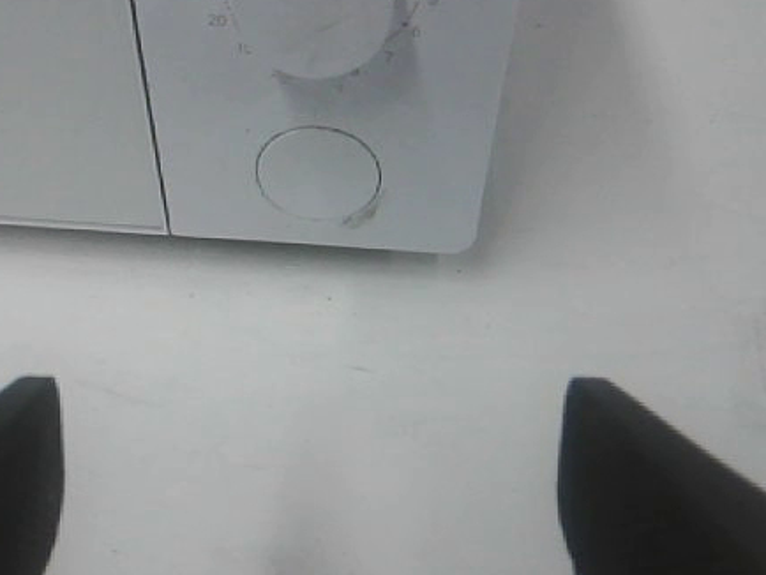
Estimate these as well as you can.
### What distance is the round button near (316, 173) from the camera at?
It's roughly 24.9 centimetres from the lens.

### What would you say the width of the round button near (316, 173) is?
Probably around 3.6 centimetres.

